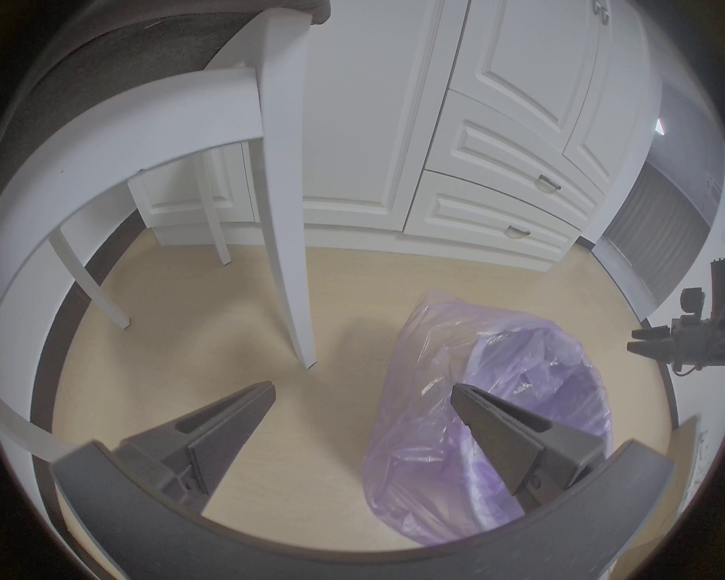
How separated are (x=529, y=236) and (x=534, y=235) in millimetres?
19

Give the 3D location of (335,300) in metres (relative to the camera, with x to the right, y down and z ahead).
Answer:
(-0.063, 0.022, 0.452)

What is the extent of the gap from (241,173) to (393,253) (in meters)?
0.47

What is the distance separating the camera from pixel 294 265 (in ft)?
0.52

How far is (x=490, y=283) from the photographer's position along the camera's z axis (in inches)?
23.10

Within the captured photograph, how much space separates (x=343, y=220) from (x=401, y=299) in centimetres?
25.1

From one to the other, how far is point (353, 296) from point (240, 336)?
266mm

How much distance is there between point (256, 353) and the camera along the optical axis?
1.113 ft

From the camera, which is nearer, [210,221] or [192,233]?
[210,221]

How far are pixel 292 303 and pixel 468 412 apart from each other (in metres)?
0.17

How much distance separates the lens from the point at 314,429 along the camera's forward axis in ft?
0.90

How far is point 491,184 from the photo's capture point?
0.41 metres

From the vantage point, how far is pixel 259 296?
0.42 meters

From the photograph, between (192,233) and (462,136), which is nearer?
(462,136)

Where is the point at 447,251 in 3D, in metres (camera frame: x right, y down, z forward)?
(0.279, -0.128, 0.602)

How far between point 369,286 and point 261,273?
0.922 feet

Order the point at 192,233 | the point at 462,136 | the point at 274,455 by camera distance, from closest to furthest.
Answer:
the point at 274,455 < the point at 462,136 < the point at 192,233

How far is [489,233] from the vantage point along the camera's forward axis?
53.7 cm

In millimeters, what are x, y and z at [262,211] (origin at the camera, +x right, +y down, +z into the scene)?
(-68, -55, 120)

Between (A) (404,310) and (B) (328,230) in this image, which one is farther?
(B) (328,230)

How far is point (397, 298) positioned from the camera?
19.09 inches

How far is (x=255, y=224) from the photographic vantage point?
479mm

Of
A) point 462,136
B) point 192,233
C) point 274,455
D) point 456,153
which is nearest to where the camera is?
point 274,455
